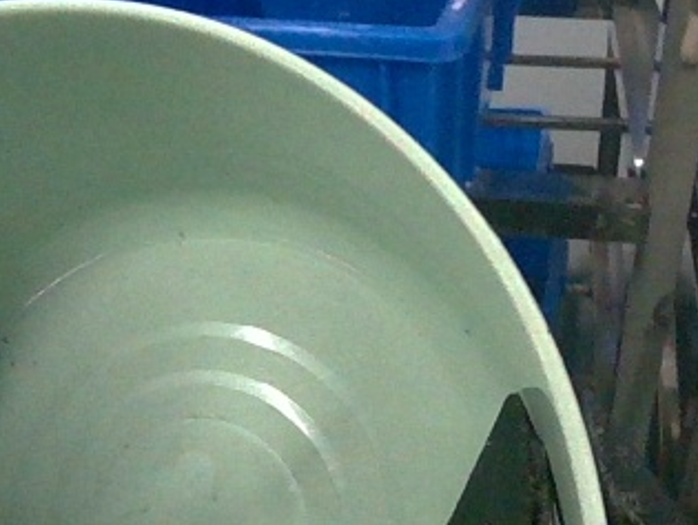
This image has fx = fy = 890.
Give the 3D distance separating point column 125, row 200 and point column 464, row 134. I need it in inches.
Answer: 19 inches
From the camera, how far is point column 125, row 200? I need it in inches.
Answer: 5 inches
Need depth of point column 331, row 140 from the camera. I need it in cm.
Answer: 9 centimetres
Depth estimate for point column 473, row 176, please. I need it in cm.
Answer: 74 centimetres
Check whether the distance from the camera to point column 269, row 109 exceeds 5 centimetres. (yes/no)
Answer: Yes
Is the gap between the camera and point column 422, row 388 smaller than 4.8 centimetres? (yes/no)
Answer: No
